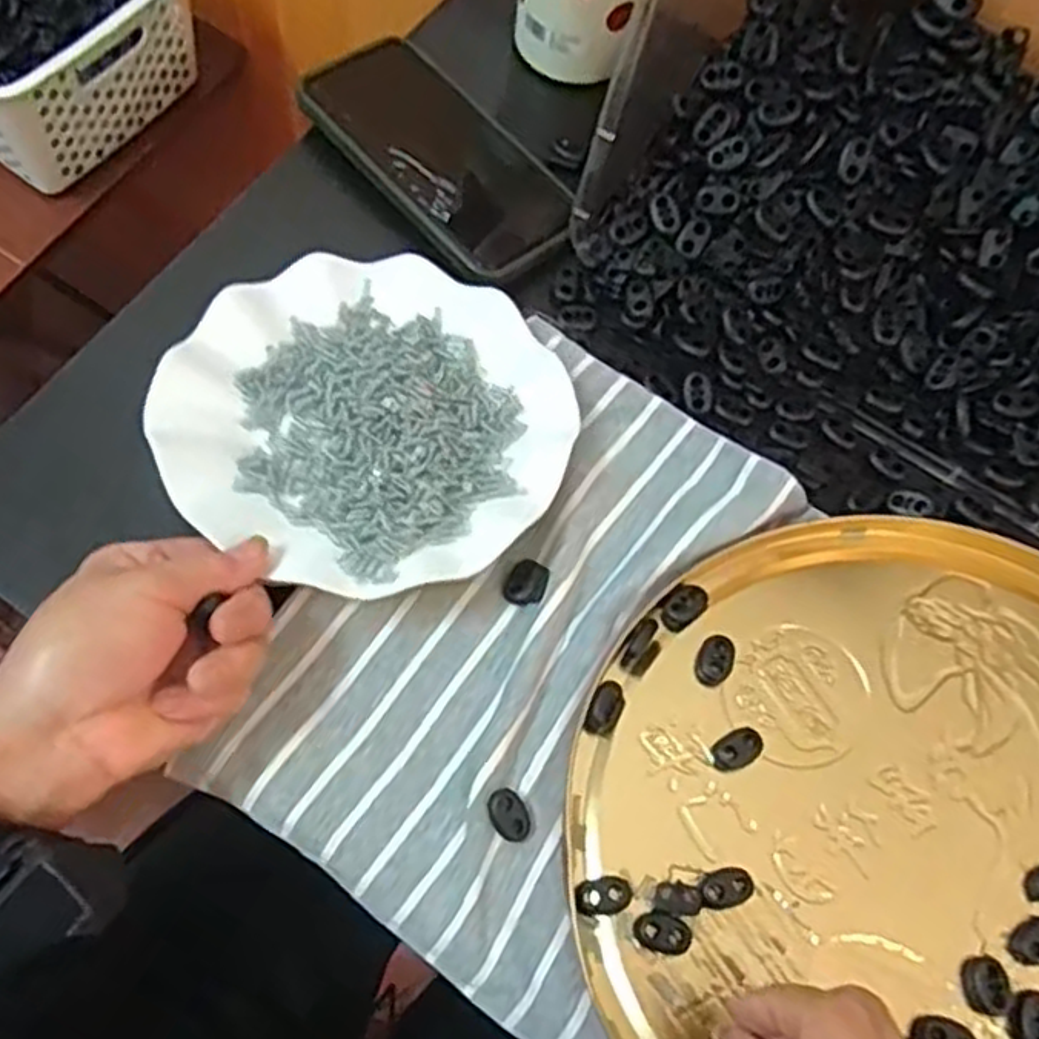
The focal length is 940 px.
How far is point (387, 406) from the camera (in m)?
0.420
